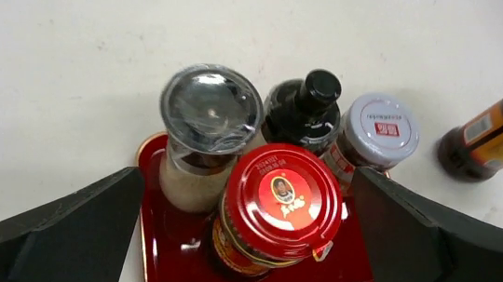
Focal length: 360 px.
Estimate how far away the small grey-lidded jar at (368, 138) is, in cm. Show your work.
True size ~ 5.7 cm
Edges: (350, 108), (388, 169)
Size in pixels = sqrt((388 - 350)**2 + (169 - 108)**2) = 72 px
Distance = focal length * true size / size in pixels = 360 * 5.7 / 72 = 28.5 cm
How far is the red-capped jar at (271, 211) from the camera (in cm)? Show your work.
True size ~ 6.2 cm
Edges: (224, 194), (335, 234)
Size in pixels = sqrt((335 - 224)**2 + (234 - 194)**2) = 118 px
Distance = focal length * true size / size in pixels = 360 * 6.2 / 118 = 18.9 cm
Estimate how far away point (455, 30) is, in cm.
54.2
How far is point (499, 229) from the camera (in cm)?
8.5
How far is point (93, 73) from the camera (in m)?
0.36
